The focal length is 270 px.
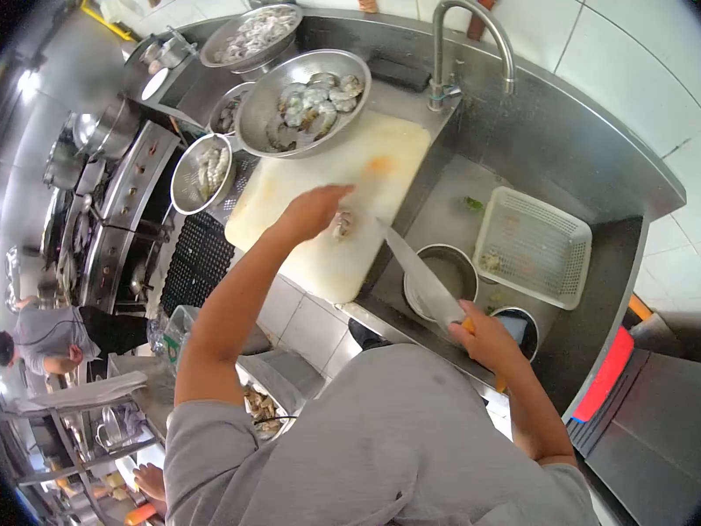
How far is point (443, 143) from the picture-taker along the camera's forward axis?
0.73 metres

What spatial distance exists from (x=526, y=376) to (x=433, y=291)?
0.680 feet

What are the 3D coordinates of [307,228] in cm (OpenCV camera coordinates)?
(-6.5, -5.2, 40.1)

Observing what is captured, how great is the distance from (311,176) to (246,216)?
17.3 cm

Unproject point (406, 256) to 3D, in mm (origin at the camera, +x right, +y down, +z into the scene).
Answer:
(94, -10, 449)

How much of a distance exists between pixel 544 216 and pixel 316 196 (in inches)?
26.45

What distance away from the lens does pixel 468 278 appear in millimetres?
678

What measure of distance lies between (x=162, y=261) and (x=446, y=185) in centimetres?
206.4

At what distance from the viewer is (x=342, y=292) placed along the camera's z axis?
499mm

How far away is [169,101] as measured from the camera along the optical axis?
79.5 centimetres

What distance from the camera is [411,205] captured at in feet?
2.66

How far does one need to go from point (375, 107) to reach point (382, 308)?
0.51 meters

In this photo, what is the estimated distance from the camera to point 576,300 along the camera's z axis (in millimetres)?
542

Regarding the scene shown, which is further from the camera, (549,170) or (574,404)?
(549,170)

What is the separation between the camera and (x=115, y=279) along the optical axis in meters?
1.35

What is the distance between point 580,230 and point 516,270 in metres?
0.25

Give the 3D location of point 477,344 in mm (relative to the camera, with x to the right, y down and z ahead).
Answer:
(188, 122, 357)

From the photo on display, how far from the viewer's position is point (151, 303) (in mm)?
1728

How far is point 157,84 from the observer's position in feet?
2.62
